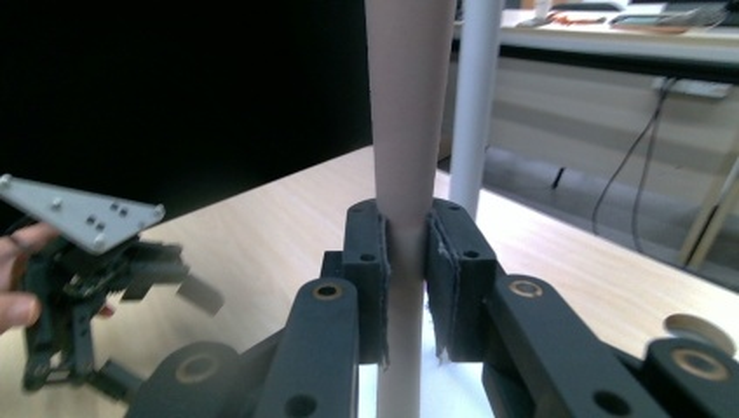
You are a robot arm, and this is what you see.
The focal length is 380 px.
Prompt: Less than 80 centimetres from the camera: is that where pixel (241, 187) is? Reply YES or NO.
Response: NO.

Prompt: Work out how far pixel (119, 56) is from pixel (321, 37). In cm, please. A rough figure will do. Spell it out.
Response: Sixty-nine centimetres.

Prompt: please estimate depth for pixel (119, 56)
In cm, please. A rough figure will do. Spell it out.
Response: One hundred four centimetres.

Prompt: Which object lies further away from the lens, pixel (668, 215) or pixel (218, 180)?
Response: Pixel (668, 215).

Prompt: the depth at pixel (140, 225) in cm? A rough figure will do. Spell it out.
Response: Twenty-seven centimetres.

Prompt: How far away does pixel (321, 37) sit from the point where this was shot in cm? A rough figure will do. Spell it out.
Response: One hundred forty-five centimetres.

